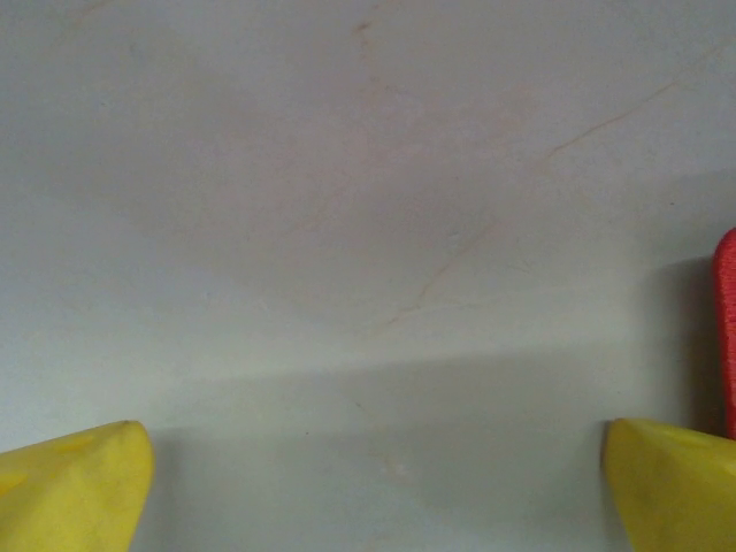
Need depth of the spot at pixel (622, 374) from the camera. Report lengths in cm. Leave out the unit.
9.2
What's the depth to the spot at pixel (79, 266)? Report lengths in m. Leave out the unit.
0.104
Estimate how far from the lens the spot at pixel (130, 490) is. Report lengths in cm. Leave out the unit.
8.7
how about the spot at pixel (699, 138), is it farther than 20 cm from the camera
no
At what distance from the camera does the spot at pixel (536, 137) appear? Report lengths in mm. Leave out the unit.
89
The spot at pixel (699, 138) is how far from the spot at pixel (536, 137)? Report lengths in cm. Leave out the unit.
3.0
